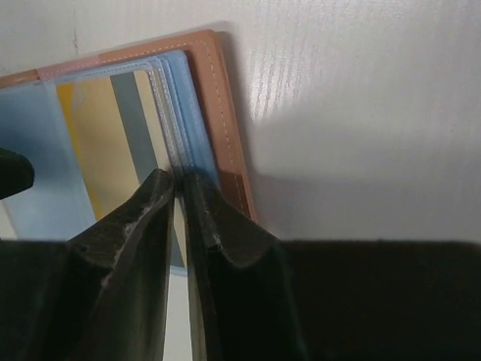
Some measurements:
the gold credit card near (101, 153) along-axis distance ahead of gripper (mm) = 20
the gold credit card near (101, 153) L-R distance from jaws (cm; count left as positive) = 4
